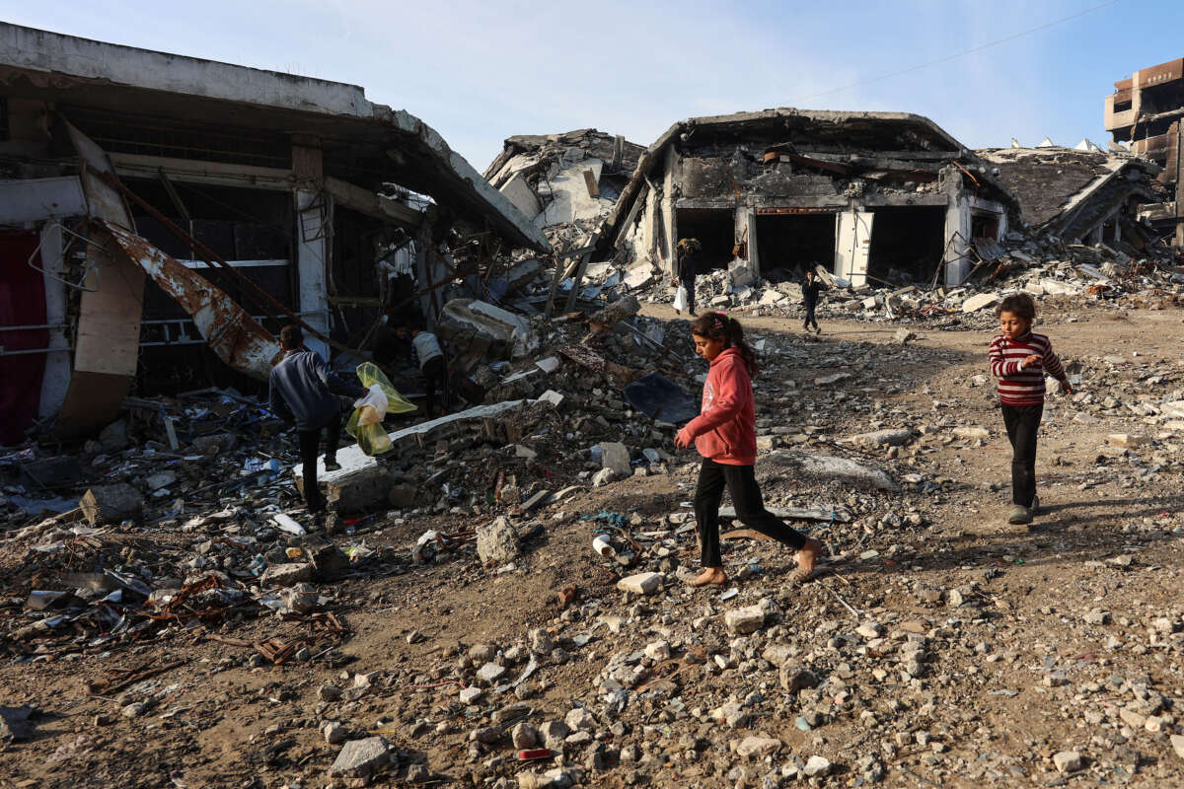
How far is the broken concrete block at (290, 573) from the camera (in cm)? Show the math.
Endpoints: (261, 577), (313, 572)
Actual size ≈ 30.9 cm
Size in pixels = √((313 - 261)² + (577 - 572)²) = 52 px
Focal length ≈ 730 px
Depth = focal length · actual size / size in pixels = 730 · 30.9 / 52 = 433.8 cm
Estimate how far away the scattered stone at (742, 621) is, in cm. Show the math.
Endpoints: (724, 618), (765, 618)
Actual size ≈ 17.5 cm
Size in pixels = 765 - 724 = 41 px
Depth = focal length · actual size / size in pixels = 730 · 17.5 / 41 = 311.6 cm
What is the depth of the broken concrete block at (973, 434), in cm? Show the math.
Endpoints: (952, 433), (989, 433)
Actual size ≈ 32.5 cm
Size in pixels = 989 - 952 = 37 px
Depth = focal length · actual size / size in pixels = 730 · 32.5 / 37 = 641.2 cm
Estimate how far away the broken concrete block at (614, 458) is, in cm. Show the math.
Endpoints: (617, 442), (617, 476)
Actual size ≈ 28.7 cm
Size in pixels = 476 - 442 = 34 px
Depth = focal length · actual size / size in pixels = 730 · 28.7 / 34 = 616.2 cm
